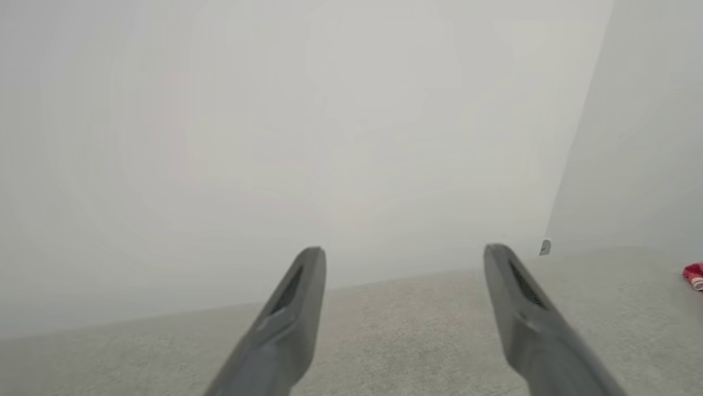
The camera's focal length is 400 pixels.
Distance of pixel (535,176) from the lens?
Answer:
Maybe 63.6 cm.
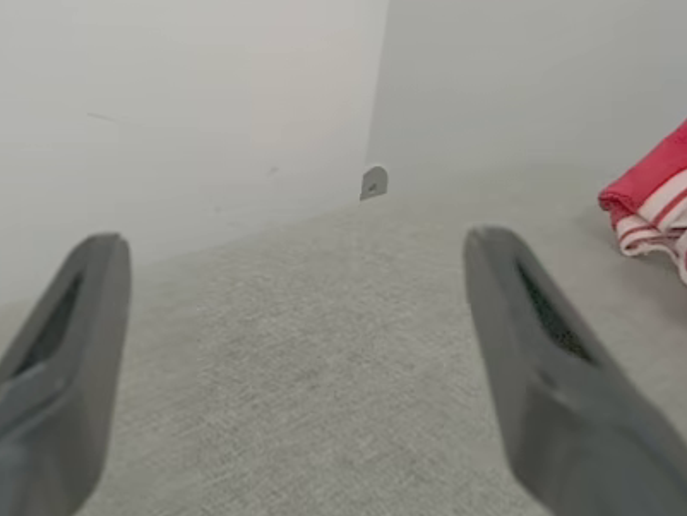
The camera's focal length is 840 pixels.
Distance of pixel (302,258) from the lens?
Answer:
Maybe 37.1 cm.
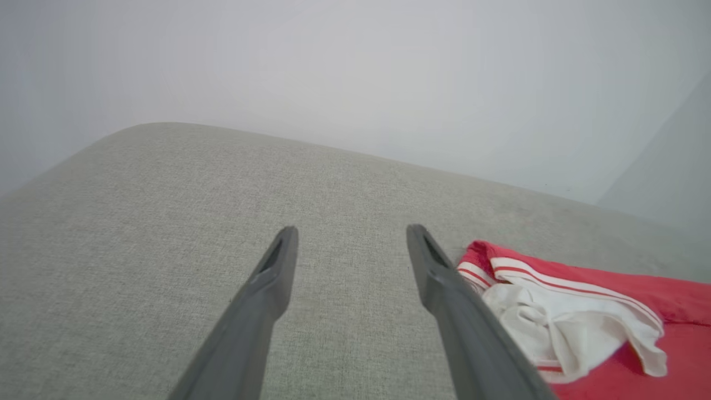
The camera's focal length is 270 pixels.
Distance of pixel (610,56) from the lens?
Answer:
Maybe 51.4 cm.
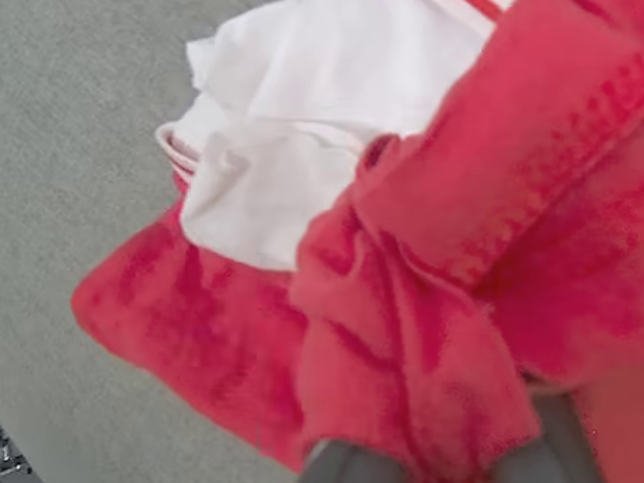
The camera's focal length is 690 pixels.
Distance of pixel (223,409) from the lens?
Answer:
Maybe 18.7 cm.
